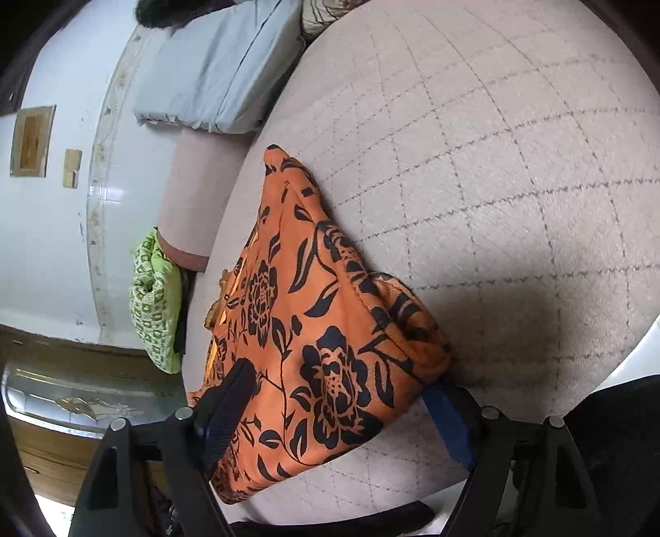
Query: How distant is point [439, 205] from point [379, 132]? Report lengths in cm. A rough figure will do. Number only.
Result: 10
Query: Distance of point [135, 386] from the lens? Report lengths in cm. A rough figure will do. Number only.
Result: 99
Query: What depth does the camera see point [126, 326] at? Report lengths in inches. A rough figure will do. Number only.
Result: 42
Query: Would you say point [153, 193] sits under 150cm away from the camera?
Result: yes
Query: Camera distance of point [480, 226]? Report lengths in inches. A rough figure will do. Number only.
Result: 5
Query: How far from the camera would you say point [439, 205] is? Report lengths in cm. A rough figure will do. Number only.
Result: 14
